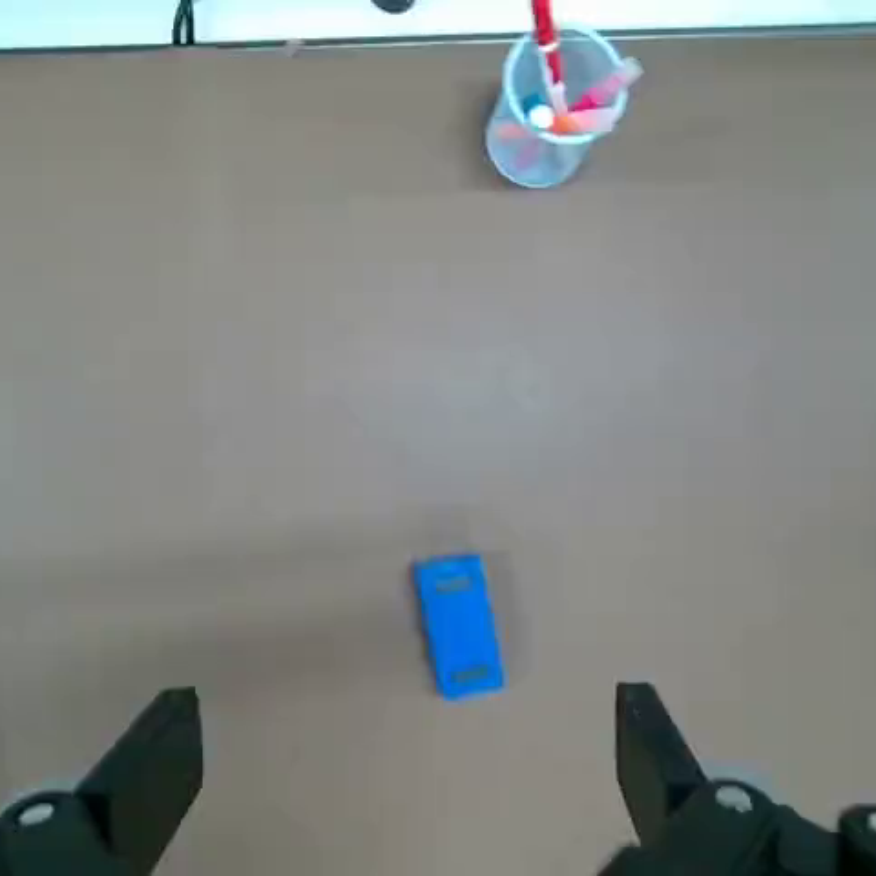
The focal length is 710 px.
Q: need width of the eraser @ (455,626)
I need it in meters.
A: 0.059 m.
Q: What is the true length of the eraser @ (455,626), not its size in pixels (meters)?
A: 0.114 m.
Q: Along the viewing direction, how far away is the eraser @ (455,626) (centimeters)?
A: 55.6 cm.
